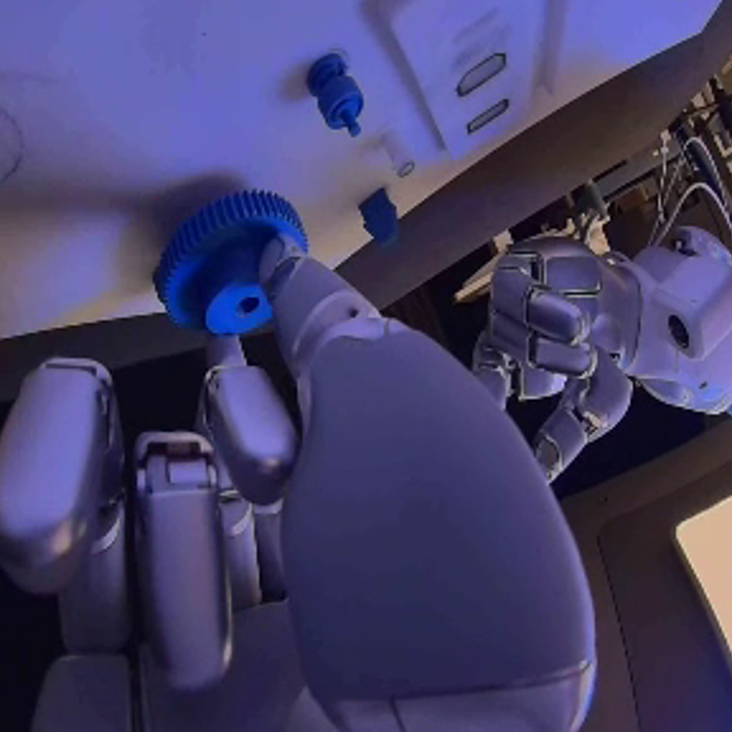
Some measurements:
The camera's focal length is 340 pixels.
- Of the two, the spot at x=128, y=148 and the spot at x=189, y=199, which is closest to the camera?
A: the spot at x=128, y=148 B: the spot at x=189, y=199
- A: the spot at x=128, y=148
- what's the gap in depth from the spot at x=72, y=179 to the spot at x=82, y=275
A: 0.035 meters B: 0.070 meters C: 0.139 meters D: 0.279 meters
- A: 0.035 meters
- I want to know how far the spot at x=130, y=169 is from the camera.
A: 0.082 meters B: 0.031 meters C: 0.133 meters D: 0.050 meters
- A: 0.082 meters
- Give the depth of the spot at x=138, y=196 relative to the camera.
A: 0.062 meters B: 0.093 meters
- B: 0.093 meters
- Give me the depth of the spot at x=352, y=44.
A: 0.090 meters B: 0.053 meters
- A: 0.090 meters
